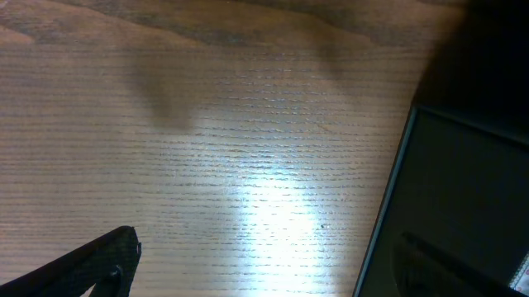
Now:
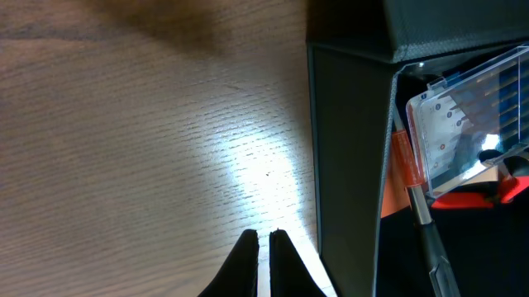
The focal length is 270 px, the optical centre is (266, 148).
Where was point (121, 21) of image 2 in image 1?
[241, 32]
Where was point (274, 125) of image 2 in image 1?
[349, 178]
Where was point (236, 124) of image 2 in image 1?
[311, 166]
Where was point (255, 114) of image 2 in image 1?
[334, 160]
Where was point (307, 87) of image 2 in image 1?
[395, 148]
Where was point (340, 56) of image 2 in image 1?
[470, 131]
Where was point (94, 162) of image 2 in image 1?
[154, 163]
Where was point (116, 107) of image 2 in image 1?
[199, 114]
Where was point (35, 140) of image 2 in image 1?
[106, 123]
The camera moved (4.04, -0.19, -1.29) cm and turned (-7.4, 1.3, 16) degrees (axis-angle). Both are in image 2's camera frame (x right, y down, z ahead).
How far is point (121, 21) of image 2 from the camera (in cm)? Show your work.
In image 1: (241, 32)
Lens distortion: small
Corrected for the turn = (241, 32) rotated by (7.4, -1.3, -16) degrees = (195, 1)
Disparity in x = 195 − 121 = 74 px
Pixels from centre = 195 − 266 = -71 px
Depth = (focal length × move right − pixels from centre × move ahead) ÷ disparity = (270 × 4.04 − (-71) × (-1.29)) ÷ 74 = (1090.8 − 91.59) ÷ 74 = 999.21 ÷ 74 = 13.5 cm
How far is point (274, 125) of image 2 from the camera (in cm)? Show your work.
In image 1: (349, 178)
Lens distortion: small
Corrected for the turn = (349, 178) rotated by (7.4, -1.3, -16) degrees = (343, 120)
Disparity in x = 343 − 274 = 69 px
Pixels from centre = 343 − 266 = 77 px
Depth = (focal length × move right − pixels from centre × move ahead) ÷ disparity = (270 × 4.04 − 77 × (-1.29)) ÷ 69 = (1090.8 − (-99.33)) ÷ 69 = 1190.13 ÷ 69 = 17.2 cm
